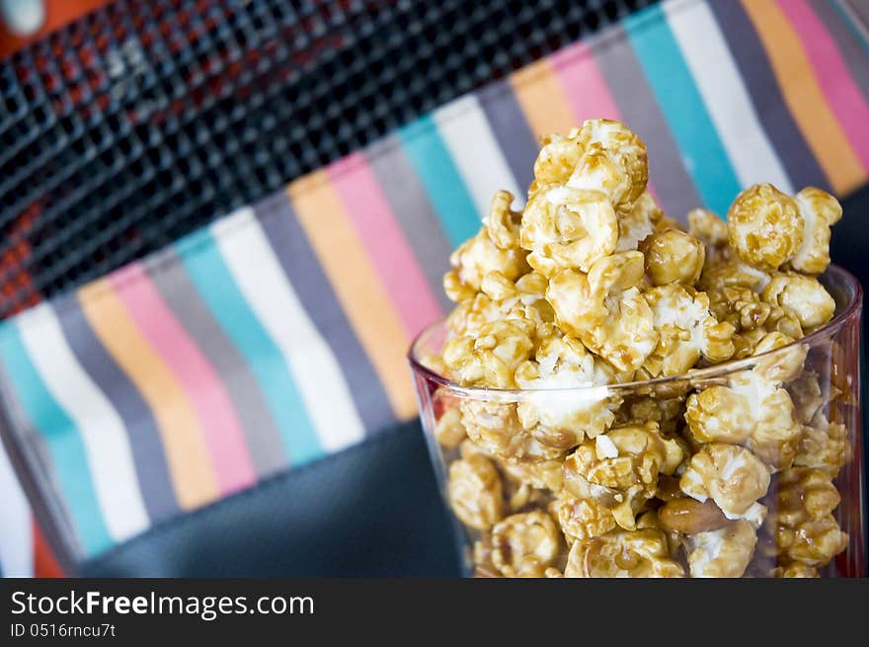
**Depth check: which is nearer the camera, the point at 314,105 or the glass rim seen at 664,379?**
glass rim seen at 664,379

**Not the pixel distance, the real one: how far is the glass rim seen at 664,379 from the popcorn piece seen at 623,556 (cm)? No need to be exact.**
4

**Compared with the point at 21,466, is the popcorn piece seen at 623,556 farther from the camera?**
No

